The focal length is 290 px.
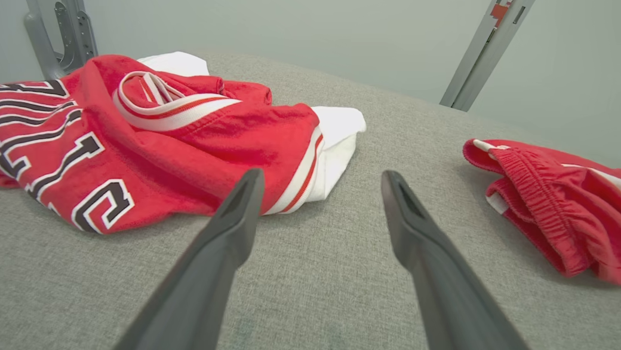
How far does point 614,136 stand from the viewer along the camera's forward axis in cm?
68.2

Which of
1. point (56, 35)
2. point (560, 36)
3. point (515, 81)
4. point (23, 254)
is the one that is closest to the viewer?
point (23, 254)

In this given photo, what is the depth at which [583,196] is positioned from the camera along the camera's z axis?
192mm

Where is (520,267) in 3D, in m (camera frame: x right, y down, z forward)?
(0.154, 0.068, 0.212)

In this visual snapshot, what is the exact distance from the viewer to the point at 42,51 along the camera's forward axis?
710 mm

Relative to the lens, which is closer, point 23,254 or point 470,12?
point 23,254

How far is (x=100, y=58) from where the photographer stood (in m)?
0.225

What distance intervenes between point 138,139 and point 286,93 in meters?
0.202

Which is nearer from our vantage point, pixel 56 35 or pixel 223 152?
pixel 223 152

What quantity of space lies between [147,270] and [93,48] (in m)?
0.947

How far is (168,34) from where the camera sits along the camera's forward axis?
0.755 m

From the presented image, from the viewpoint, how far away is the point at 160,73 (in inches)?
10.00

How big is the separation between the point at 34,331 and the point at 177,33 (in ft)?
2.576

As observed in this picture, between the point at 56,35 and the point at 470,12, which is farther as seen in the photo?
the point at 56,35

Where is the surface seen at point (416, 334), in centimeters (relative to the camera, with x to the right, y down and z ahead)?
(6.1, 9.1, 17.0)

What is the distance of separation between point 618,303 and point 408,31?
1.972 feet

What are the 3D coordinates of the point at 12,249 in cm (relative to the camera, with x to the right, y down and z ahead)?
(-17.2, 4.3, 16.4)

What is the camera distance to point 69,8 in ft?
2.471

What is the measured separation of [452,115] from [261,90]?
0.873ft

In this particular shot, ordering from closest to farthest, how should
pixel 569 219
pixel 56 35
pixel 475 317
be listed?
pixel 475 317 < pixel 569 219 < pixel 56 35

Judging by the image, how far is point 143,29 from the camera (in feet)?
2.490

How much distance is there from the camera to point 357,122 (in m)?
0.250

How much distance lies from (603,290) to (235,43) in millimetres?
788
